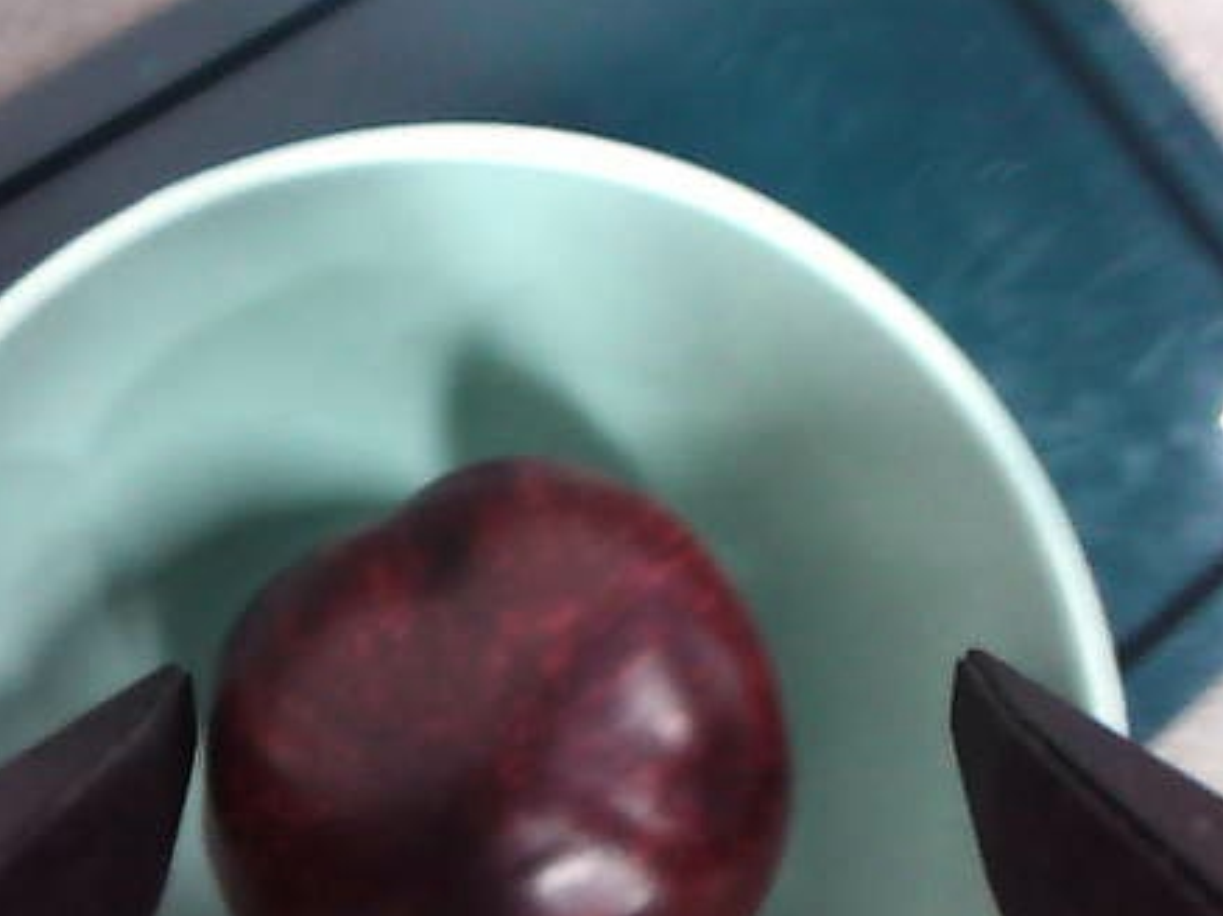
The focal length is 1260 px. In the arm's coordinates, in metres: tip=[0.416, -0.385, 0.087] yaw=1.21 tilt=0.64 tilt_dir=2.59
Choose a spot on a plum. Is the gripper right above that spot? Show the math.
Plum: pixel (498, 752)
Going straight down, the gripper lands at: (589, 694)
Error right in the image ≈ -0.010 m
Error up in the image ≈ -0.006 m
Image right, in the arm's axes = (cos(yaw), sin(yaw)) = (cos(1.21), sin(1.21)) = (0.353, 0.936)
Image up, in the arm's axes = (-sin(yaw), cos(yaw)) = (-0.936, 0.353)
Move = error right · image right + error up · image up = -0.010 · (0.353, 0.936) + (-0.006) · (-0.936, 0.353) = (0.002, -0.011) m
Goal = tip + move = (0.416, -0.385) + (0.002, -0.011) = (0.418, -0.396) m
Length of the move = √(0.002² + (-0.011)²) = 0.011 m
Lined up (within 0.02 m)? 0.011 < 0.02, so yes
